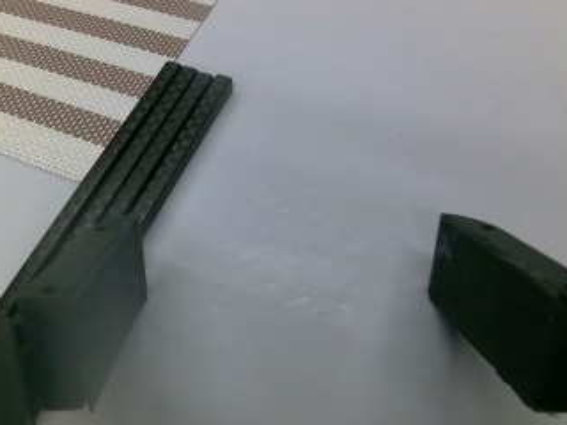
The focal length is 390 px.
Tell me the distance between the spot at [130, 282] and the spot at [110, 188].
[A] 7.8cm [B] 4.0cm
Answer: B
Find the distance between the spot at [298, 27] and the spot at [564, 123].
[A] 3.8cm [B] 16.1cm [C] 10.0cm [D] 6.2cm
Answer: C
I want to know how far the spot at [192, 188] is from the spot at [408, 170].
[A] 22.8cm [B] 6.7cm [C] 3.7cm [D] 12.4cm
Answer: B
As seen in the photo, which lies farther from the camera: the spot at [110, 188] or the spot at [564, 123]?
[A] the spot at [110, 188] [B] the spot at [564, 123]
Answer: B
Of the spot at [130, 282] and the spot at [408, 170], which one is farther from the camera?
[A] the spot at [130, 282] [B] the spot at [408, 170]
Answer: B
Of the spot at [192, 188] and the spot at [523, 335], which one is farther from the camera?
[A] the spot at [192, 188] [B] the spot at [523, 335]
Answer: A
